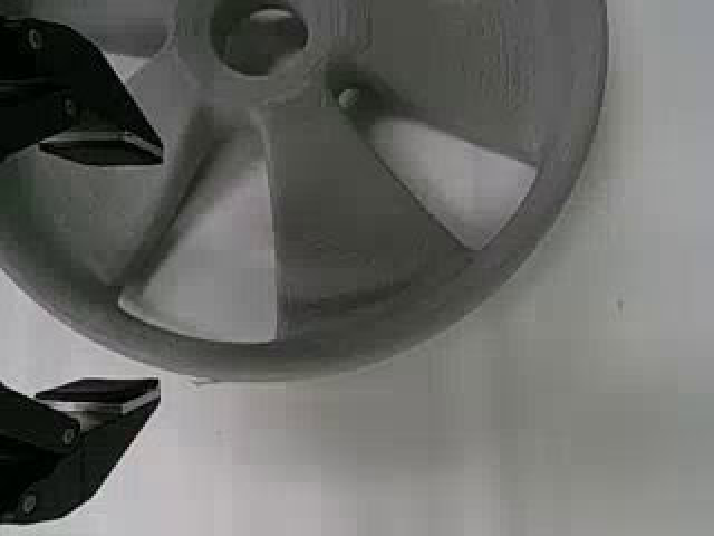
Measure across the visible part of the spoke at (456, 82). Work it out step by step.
Physical size ~ 7.1 cm
Edge pixels: (373, 82), (529, 82)
Apparent size = 529 - 373 = 156 px
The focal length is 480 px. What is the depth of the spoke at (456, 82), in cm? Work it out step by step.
Depth = focal length * physical size / apparent size = 480 * 7.1 / 156 = 21.8 cm
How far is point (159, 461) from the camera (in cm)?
22.6
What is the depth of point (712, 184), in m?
0.23
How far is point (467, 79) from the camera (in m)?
0.22
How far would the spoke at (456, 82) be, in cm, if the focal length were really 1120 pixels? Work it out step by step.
Depth = focal length * physical size / apparent size = 1120 * 7.1 / 156 = 51.0 cm
